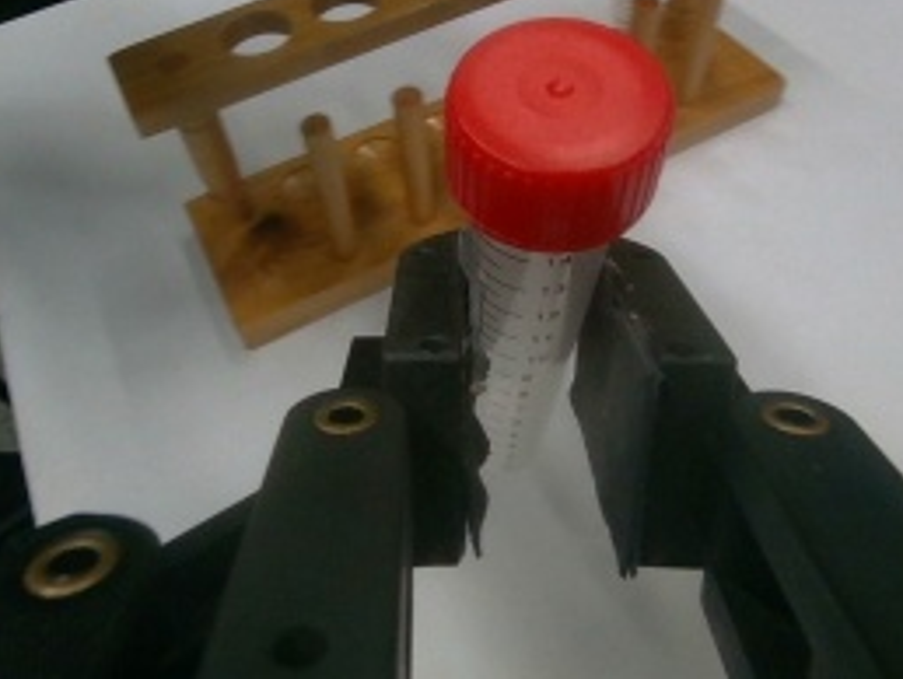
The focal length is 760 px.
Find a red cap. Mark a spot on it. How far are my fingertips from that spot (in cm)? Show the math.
Where the fingertips would meet: pixel (510, 302), depth ~ 11.2 cm
Red cap: pixel (558, 92), depth ~ 5.5 cm
Ahead = object depth - fingertip depth = 5.5 - 11.2 = -5.7 cm
Right of the fingertips ~ -0.1 cm
Down from the fingertips ~ -1.9 cm
Distance = sqrt(ahead**2 + right**2 + down**2) = sqrt((-5.7)**2 + (-0.1)**2 + (-1.9)**2) = 6.0 cm
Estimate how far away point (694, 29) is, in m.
0.28
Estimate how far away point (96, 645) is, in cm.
5.0
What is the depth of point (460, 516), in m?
0.08
